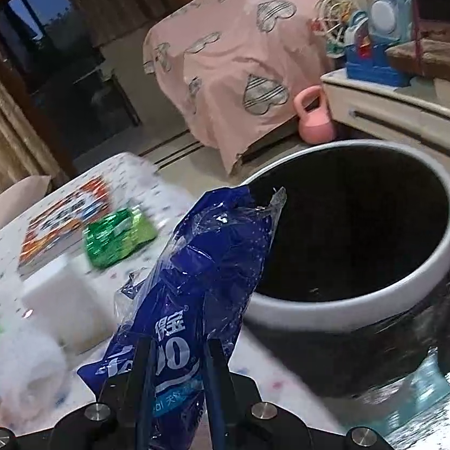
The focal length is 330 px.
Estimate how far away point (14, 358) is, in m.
0.232
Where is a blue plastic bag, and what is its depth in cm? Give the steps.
Location: (196, 291)
Edges: (141, 288), (238, 332)
Size in the image = √((238 − 141)² + (332 − 288)²) = 107 px
Physical size ≈ 4.1 cm
Distance = focal length × physical size / size in the image = 330 × 4.1 / 107 = 12.6 cm
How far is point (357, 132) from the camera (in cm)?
116.4
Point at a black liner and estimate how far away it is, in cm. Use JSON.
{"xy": [342, 350], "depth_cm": 16.8}
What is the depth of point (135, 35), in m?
2.894
